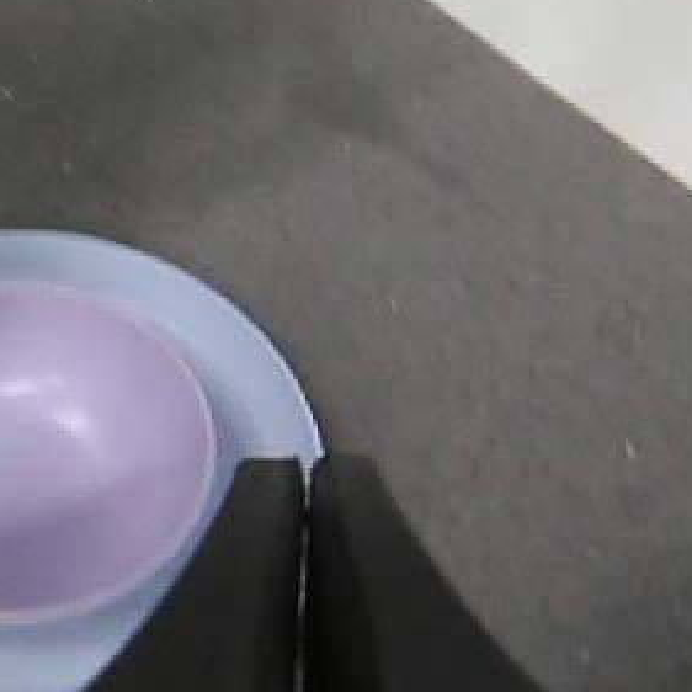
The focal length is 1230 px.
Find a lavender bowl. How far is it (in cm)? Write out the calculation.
Pixel: (20, 439)
Opposite edges: (17, 286), (17, 621)
Apparent size = 621 - 286 = 335 px
Real size ≈ 13.1 cm
Distance from the camera = focal length * real size / apparent size = 1230 * 13.1 / 335 = 48.1 cm
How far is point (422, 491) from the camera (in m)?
0.520
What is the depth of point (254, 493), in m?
0.109
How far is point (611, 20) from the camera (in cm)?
66.3
